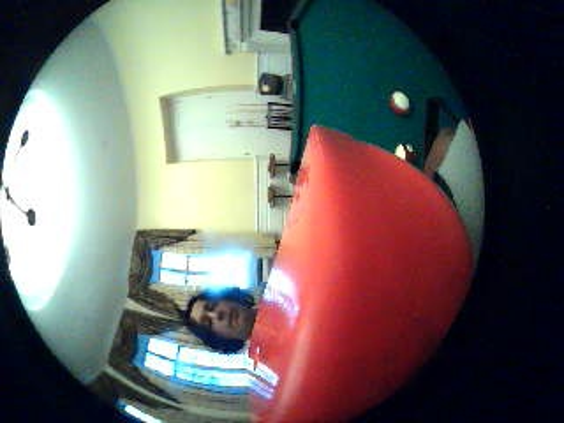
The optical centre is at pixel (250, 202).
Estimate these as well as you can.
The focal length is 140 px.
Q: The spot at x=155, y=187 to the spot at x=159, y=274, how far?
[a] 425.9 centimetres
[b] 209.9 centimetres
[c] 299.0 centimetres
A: [b]
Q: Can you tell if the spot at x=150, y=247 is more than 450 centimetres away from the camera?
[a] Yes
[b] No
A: [b]
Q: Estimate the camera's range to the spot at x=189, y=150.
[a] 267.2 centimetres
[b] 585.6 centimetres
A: [a]
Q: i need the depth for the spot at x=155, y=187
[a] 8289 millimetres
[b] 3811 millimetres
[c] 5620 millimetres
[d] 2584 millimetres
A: [d]
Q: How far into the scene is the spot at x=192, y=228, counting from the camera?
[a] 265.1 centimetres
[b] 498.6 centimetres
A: [a]
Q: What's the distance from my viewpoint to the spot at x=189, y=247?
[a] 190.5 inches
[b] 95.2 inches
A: [b]
